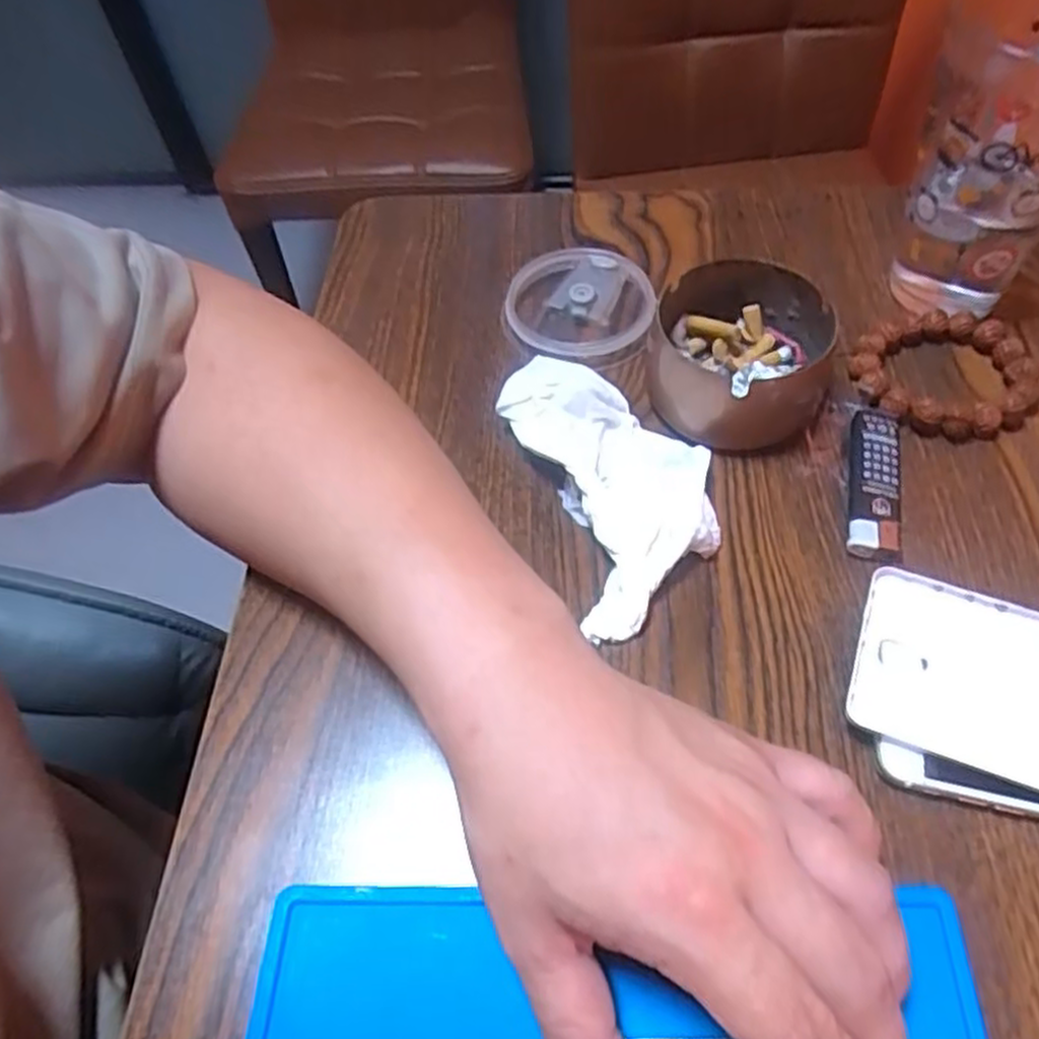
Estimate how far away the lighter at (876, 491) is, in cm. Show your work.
Endpoints: (873, 408), (873, 558)
Real span: about 6.9 cm
Span in the image = 558 - 408 = 150 px
Focal length: about 790 px
Distance from the camera = focal length * real span / span in the image = 790 * 6.9 / 150 = 36.3 cm
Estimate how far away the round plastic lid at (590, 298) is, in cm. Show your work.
Endpoints: (504, 304), (658, 304)
Real span: about 8.5 cm
Span in the image = 658 - 504 = 154 px
Distance from the camera = focal length * real span / span in the image = 790 * 8.5 / 154 = 43.6 cm
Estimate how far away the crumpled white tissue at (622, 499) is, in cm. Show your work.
Endpoints: (534, 357), (640, 631)
Real span: about 13.4 cm
Span in the image = sqrt((640 - 534)^2 + (631 - 357)^2) = 294 px
Distance from the camera = focal length * real span / span in the image = 790 * 13.4 / 294 = 36.0 cm
